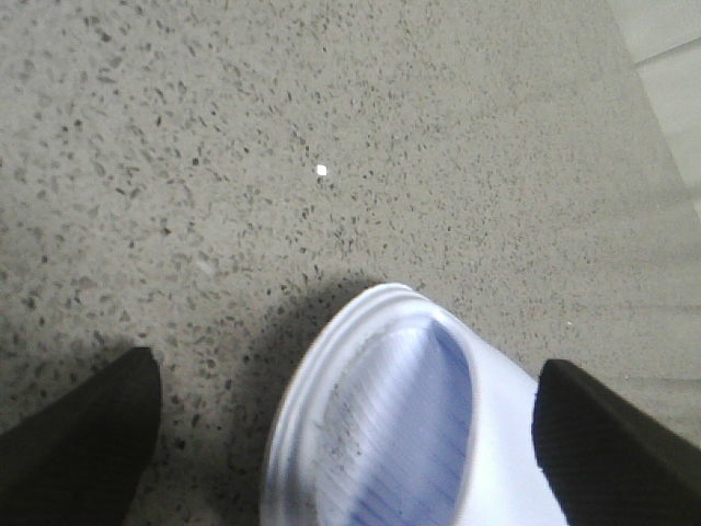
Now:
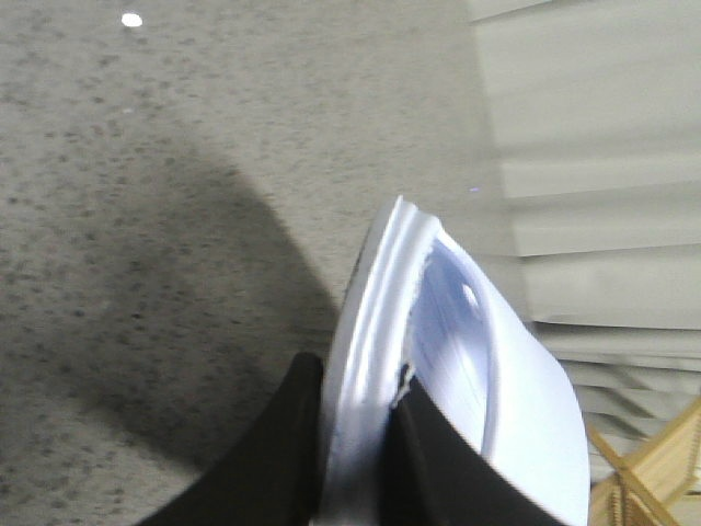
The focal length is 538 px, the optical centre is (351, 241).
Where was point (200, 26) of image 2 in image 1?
[383, 154]
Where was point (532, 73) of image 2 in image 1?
out of view
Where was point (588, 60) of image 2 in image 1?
out of view
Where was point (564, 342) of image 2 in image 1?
out of view
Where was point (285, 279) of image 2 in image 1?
hidden
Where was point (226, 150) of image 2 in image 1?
[415, 265]
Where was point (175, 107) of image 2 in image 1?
[368, 236]
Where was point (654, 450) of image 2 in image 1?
out of view
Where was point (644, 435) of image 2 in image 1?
out of view
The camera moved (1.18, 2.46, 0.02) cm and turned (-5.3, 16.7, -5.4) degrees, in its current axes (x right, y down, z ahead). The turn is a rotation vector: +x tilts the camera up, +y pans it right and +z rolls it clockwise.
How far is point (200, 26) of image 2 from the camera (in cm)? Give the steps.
In image 1: (383, 154)
Lens distortion: small
Without the rotation = (383, 154) rotated by (5.3, -16.7, 5.4) degrees = (234, 95)
Shift in y = 95 − 26 = 69 px
Pixels from centre = 95 − 241 = -146 px
Depth = (focal length × move down − pixels from centre × move ahead) ÷ shift = (538 × 2.46 − (-146) × 0.02) ÷ 69 = (1323.48 − (-2.92)) ÷ 69 = 1326.4 ÷ 69 = 19.2 cm
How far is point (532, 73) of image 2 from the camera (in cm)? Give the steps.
In image 1: out of view, so can't triangulate
Estimated depth ≈ 57.3 cm
